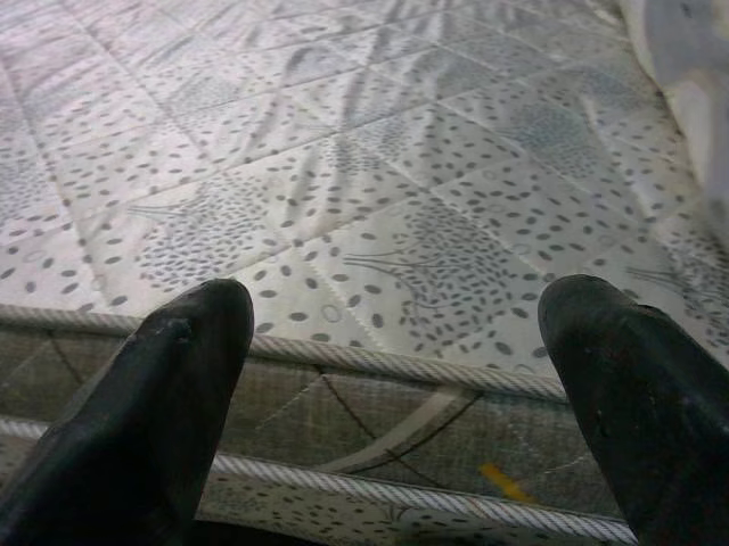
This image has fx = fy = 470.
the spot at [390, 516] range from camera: 253 mm
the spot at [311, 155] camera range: 338 mm
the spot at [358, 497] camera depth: 237 mm
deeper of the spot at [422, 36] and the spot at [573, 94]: the spot at [422, 36]
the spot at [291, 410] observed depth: 219 mm
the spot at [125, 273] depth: 253 mm
